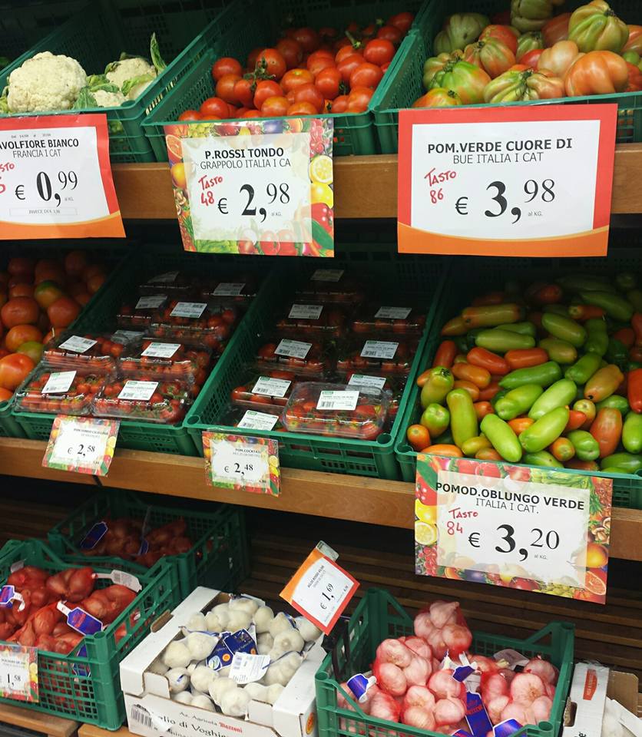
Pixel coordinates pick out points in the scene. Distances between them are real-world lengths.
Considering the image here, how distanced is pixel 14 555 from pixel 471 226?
146 centimetres

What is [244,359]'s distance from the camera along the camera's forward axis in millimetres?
1803

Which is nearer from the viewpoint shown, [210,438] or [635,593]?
[210,438]

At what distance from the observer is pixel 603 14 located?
1.25 m

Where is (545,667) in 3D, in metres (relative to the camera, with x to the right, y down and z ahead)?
(0.42, 0.56, 1.38)

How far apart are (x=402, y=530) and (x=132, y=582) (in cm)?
75

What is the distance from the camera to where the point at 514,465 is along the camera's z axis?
1.21m

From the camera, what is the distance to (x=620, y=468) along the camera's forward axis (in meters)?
1.30

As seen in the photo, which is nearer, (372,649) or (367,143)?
(367,143)

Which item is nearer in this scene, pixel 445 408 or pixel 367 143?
pixel 367 143

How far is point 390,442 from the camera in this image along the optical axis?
1.35 metres

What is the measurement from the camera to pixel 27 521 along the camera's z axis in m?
2.27

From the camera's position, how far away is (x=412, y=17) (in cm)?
168

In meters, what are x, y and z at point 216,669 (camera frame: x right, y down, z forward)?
(-0.21, 0.61, 1.48)

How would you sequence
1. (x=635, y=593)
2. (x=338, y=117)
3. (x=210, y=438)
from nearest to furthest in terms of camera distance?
(x=338, y=117) → (x=210, y=438) → (x=635, y=593)

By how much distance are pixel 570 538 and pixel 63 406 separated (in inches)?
44.1

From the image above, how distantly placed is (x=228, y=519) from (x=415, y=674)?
0.72 meters

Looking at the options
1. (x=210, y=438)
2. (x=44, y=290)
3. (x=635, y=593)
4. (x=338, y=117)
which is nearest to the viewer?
(x=338, y=117)

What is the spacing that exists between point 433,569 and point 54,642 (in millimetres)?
869

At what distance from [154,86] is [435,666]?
1260mm

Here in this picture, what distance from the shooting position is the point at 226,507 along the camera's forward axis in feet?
6.54

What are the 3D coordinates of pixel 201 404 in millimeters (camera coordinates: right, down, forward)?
(-256, 78, 1579)

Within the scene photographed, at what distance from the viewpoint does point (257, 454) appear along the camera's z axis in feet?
4.68
